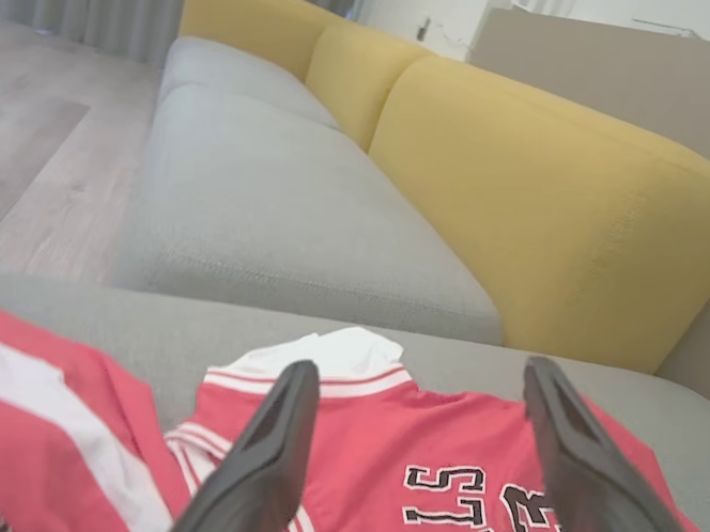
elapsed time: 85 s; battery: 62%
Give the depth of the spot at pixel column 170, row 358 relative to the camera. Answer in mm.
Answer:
409
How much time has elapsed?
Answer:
85 s
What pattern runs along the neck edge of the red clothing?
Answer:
Red and white stripes
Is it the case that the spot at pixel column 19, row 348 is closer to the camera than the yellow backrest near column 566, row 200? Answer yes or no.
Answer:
Yes
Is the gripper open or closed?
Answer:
The gripper is open.
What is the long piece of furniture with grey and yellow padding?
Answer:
A sofa
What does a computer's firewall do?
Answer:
Blocks unwanted network traffic
